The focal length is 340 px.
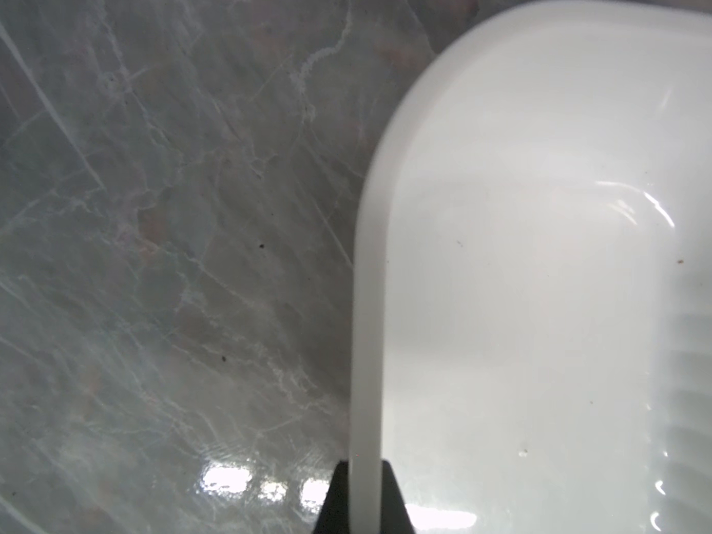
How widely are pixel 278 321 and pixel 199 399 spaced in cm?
4.2

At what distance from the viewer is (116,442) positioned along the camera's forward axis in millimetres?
135

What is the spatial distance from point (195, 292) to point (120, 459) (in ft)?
0.223

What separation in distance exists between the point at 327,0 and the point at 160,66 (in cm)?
6.8

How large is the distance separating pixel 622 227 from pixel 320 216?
12.4 cm

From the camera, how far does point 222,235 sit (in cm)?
13.7

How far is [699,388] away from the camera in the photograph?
140 millimetres

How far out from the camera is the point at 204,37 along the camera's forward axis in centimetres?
13.7

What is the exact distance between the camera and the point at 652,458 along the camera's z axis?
0.144 metres

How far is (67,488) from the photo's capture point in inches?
5.28

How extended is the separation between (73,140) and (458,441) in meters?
0.184

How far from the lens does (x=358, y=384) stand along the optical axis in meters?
0.069

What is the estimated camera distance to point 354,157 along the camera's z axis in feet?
0.460

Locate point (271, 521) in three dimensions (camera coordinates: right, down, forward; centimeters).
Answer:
(-3.4, 9.8, 13.9)

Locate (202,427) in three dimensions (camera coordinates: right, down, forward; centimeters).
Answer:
(-6.1, 6.0, 13.7)

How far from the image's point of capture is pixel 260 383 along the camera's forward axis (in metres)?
0.138

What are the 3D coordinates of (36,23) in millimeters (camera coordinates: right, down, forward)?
(-116, -83, 133)

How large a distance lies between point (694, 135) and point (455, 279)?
0.094 metres
